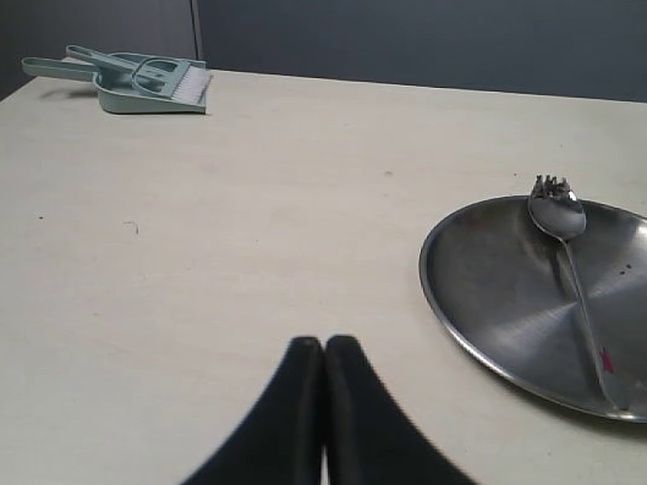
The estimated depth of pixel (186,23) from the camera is 39.9 in.
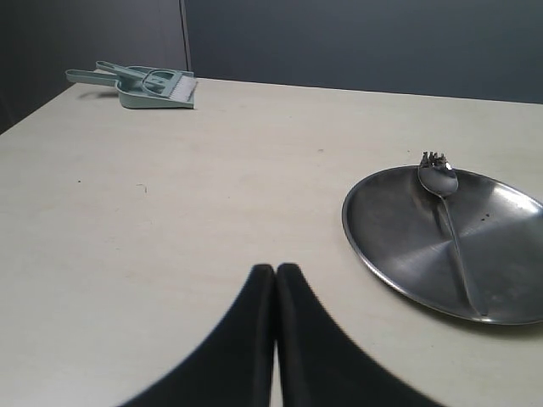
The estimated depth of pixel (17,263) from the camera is 14.0 in.
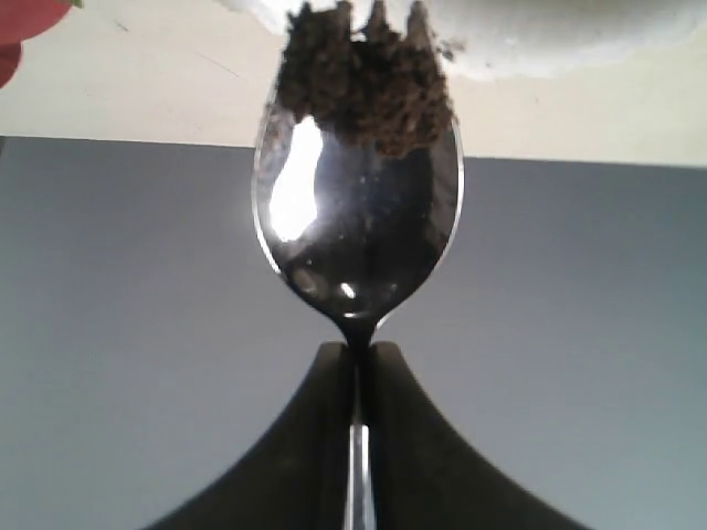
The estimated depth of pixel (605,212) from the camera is 26.7 in.
